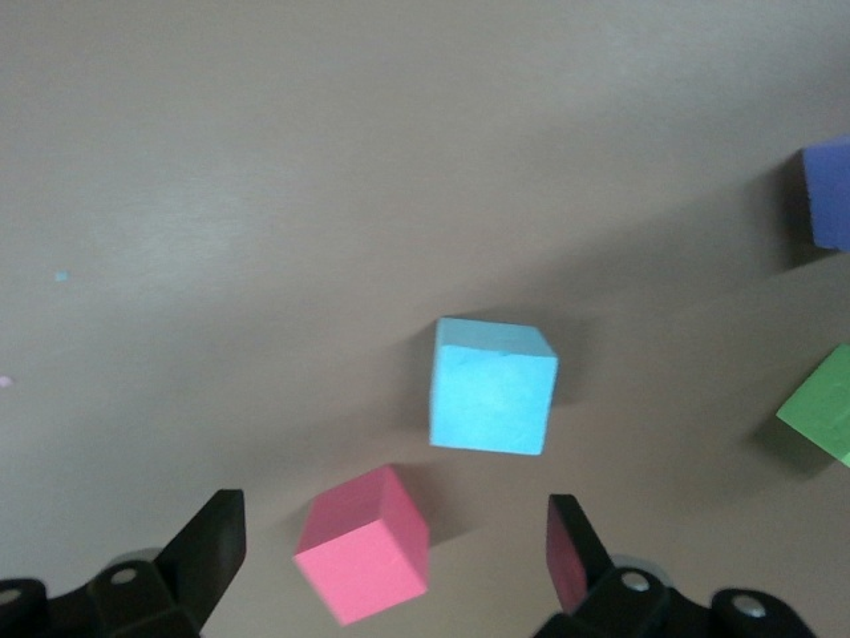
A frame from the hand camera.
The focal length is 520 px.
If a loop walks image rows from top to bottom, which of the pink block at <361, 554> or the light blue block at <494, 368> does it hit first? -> the light blue block
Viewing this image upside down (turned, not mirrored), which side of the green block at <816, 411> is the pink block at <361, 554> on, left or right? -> right
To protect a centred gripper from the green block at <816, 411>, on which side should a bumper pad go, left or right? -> right
